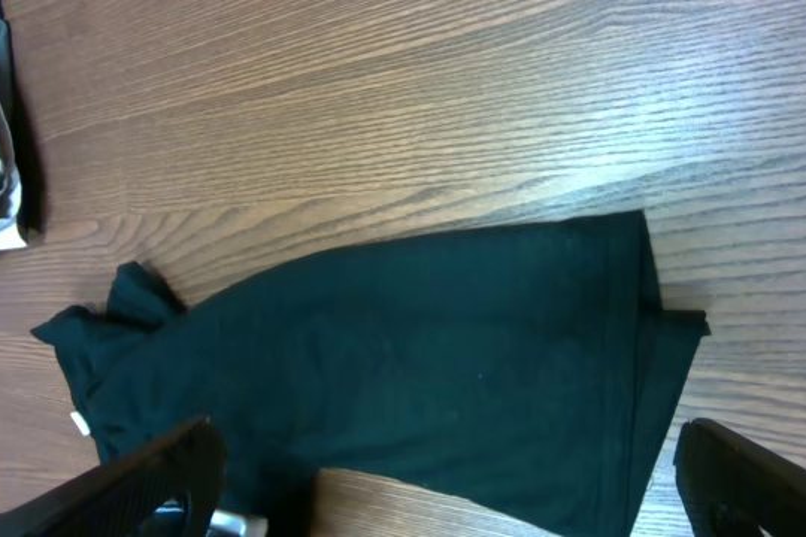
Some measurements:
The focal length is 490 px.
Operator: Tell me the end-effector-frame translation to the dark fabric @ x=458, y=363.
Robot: 0.5 cm to the right, 13.0 cm down and 20.7 cm forward
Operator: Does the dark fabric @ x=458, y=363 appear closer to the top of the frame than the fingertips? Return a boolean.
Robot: True
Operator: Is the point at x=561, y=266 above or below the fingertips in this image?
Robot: Above
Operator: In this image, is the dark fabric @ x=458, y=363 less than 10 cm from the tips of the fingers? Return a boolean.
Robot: False
